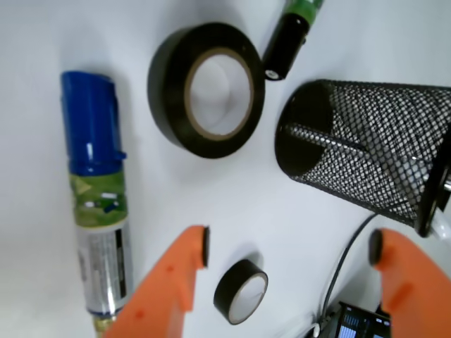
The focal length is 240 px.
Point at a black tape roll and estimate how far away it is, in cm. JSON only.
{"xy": [206, 87], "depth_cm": 12.7}
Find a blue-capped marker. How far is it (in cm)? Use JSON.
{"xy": [95, 204], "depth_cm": 9.1}
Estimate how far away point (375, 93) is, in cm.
15.1
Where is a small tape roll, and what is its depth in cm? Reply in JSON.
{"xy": [241, 291], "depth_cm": 18.8}
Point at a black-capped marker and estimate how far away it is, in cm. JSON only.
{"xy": [285, 41], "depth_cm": 13.9}
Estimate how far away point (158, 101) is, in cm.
10.3
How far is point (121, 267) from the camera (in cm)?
10.5
